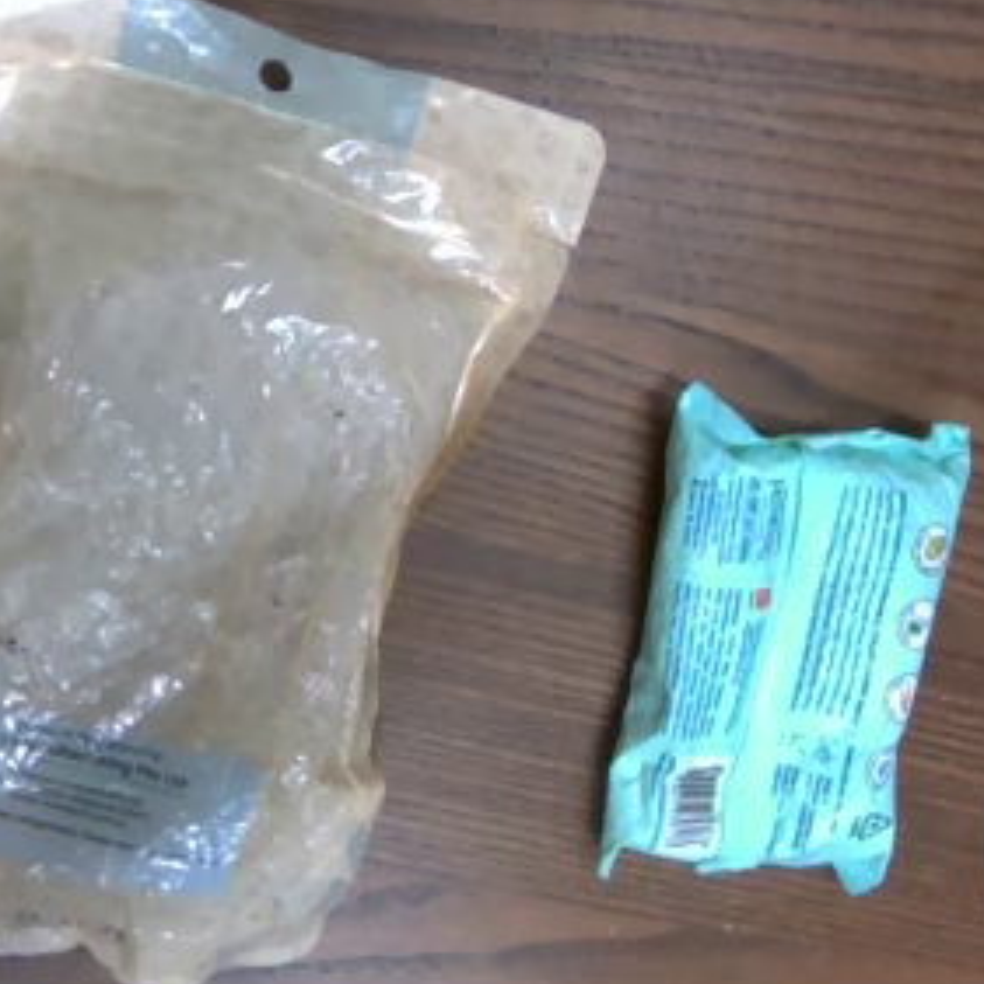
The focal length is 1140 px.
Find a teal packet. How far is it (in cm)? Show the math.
Position in the image: (810, 516)
Edges: (745, 867), (823, 437)
Size in the image = sqrt((823 - 745)**2 + (867 - 437)**2) = 437 px
Physical size ~ 11.5 cm
Depth = focal length * physical size / size in the image = 1140 * 11.5 / 437 = 30.0 cm
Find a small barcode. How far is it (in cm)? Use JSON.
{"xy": [695, 810], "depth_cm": 28.8}
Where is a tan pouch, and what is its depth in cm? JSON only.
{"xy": [243, 225], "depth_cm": 25.0}
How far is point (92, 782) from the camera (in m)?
0.249
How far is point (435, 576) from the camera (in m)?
0.292
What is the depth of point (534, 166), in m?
0.261
